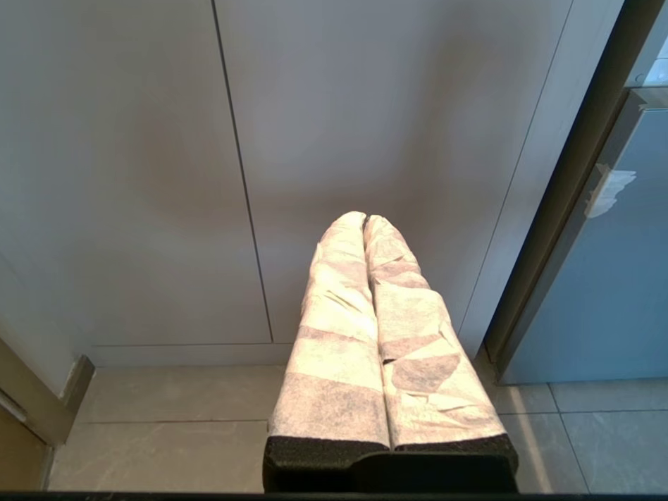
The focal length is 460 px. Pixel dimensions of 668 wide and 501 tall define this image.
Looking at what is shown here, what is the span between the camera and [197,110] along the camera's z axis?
69.1 centimetres

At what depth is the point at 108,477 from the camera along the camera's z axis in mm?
1050

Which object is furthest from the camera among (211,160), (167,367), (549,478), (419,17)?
(167,367)

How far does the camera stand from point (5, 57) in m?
0.614

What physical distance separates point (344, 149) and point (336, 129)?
0.130 feet

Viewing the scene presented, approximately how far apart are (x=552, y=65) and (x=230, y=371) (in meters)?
1.003

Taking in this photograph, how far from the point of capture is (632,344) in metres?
1.082

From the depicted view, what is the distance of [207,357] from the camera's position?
3.969 ft

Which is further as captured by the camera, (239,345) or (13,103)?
(239,345)

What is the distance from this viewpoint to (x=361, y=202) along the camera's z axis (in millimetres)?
832

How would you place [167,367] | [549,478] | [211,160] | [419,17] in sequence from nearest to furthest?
[419,17] < [211,160] < [549,478] < [167,367]

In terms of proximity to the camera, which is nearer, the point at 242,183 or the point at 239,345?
the point at 242,183

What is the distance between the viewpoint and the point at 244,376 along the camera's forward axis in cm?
122.2

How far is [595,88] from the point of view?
2.381 ft

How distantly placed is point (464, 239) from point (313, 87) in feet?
1.414

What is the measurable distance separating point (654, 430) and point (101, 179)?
1.338 meters

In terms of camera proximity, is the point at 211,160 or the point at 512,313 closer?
the point at 211,160

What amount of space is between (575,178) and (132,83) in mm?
715

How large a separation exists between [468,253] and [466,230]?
6.8 centimetres

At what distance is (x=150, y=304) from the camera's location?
103.4 cm

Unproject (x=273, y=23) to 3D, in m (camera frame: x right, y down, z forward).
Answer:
(-0.080, -0.295, 0.604)

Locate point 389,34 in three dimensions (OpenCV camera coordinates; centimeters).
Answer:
(7.1, -28.8, 62.3)

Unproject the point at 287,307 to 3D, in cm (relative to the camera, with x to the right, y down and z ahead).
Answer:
(-11.0, 12.9, 106.4)
